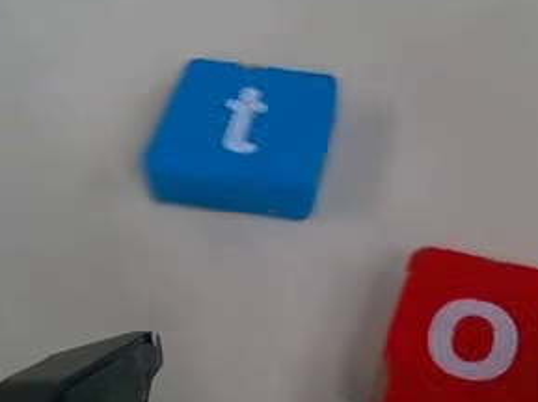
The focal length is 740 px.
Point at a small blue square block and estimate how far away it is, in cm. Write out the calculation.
Pixel: (241, 144)
Opposite edges: (158, 127), (326, 148)
Size in the image = sqrt((326 - 158)**2 + (148 - 127)**2) = 169 px
Actual size ~ 3.3 cm
Depth = focal length * actual size / size in the image = 740 * 3.3 / 169 = 14.4 cm
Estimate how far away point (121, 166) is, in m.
0.151
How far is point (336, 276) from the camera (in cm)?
13.6
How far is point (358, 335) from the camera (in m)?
0.129
